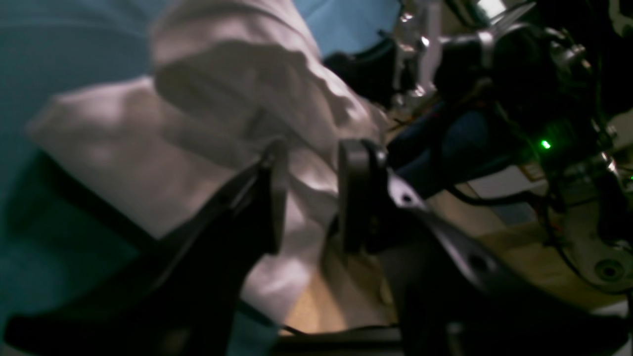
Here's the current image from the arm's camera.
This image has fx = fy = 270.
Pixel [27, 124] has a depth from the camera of 16.0 cm.
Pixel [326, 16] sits 47.7 cm from the camera.
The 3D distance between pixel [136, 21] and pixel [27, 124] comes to 13.0 cm.
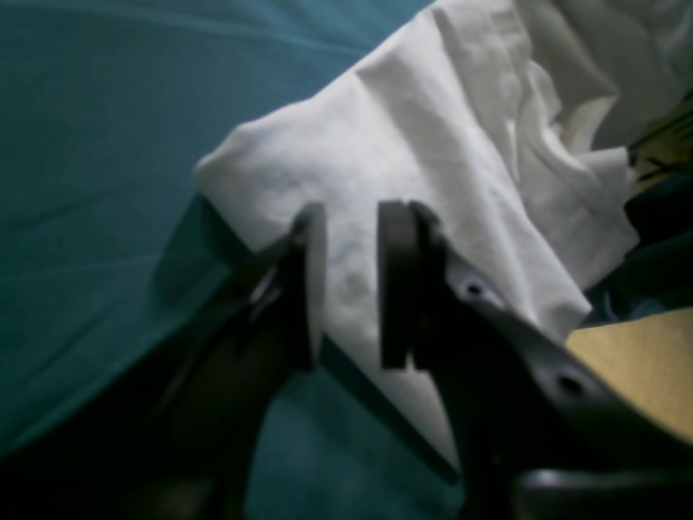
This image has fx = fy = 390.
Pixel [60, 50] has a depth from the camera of 19.0 cm.
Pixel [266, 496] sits 16.3 cm from the camera.
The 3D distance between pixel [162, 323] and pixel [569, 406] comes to 16.0 cm.
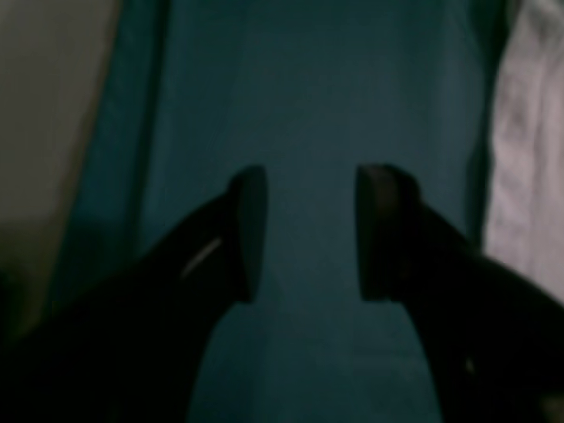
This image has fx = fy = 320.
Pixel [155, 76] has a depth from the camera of 16.9 cm.
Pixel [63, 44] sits 17.2 cm from the camera.
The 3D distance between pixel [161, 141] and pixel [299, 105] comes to 7.2 cm.
